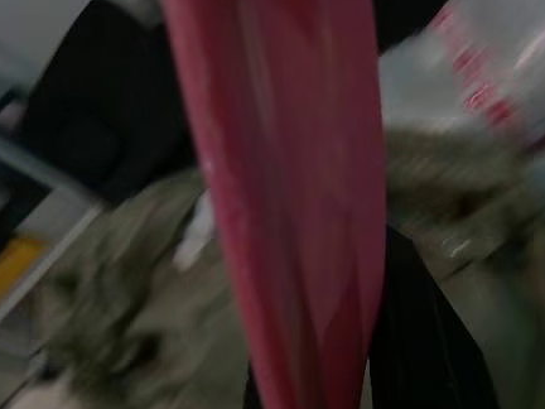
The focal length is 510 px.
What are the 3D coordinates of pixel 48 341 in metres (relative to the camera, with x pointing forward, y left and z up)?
(0.649, 0.273, -0.166)

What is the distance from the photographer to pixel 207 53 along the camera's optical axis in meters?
0.063

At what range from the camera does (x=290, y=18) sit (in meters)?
0.078

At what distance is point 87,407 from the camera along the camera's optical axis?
631 mm

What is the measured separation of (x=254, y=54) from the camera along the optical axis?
0.069 meters

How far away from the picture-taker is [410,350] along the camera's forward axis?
71 mm

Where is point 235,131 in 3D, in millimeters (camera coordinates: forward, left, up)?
(67, 5, 10)

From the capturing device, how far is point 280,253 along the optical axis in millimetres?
75

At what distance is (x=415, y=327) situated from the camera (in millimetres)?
73

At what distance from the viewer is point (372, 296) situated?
0.075 metres

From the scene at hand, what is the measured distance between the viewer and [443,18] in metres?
0.813

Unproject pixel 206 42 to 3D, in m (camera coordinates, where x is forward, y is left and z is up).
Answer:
(0.063, 0.008, 0.020)
